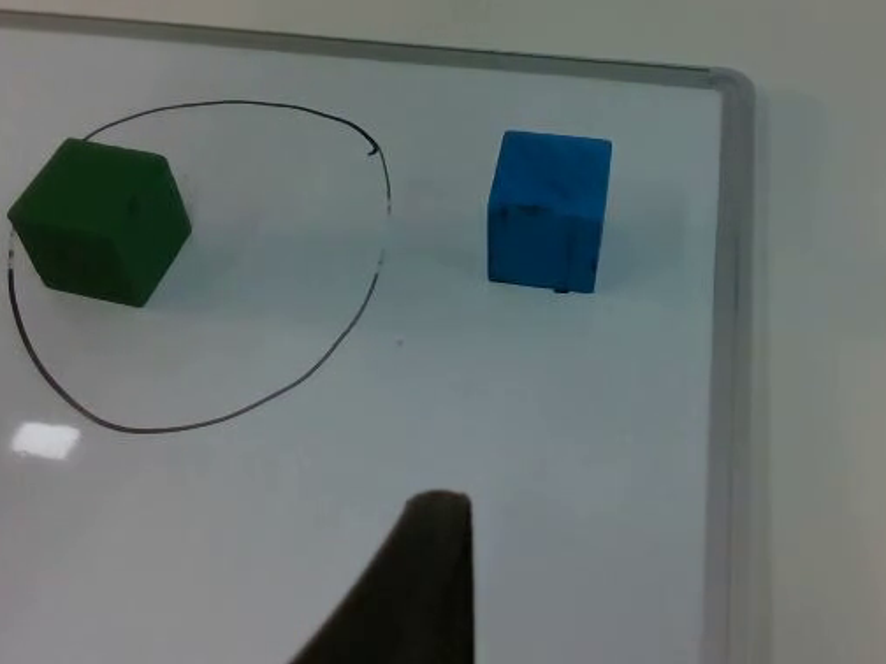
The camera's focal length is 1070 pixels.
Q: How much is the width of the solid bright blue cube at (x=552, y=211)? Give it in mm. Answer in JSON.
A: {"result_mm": 49}
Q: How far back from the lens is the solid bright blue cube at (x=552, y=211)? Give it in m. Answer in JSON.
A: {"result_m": 0.452}
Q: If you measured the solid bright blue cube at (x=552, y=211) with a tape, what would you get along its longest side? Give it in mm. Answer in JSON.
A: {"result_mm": 69}
